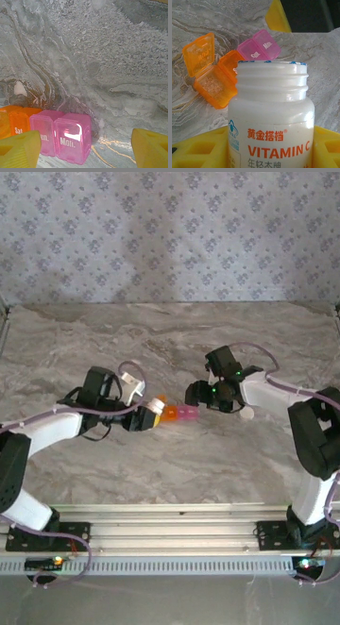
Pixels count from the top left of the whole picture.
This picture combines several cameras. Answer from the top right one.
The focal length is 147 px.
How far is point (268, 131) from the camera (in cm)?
6.1
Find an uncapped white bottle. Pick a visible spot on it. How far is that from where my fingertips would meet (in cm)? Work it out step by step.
Where the fingertips would meet: pixel (269, 133), depth ≈ 9.3 cm
Uncapped white bottle: pixel (271, 112), depth ≈ 6.2 cm
Ahead = object depth - fingertip depth = 6.2 - 9.3 = -3.1 cm
Right of the fingertips ≈ 0.0 cm
Down from the fingertips ≈ -2.1 cm
Total distance = √(ahead² + right² + down²) = √((-3.1)² + 0.0² + (-2.1)²) = 3.7 cm
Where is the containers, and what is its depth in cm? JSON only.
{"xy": [217, 82], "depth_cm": 14.4}
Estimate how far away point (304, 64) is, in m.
0.071
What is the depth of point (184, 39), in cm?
15.9
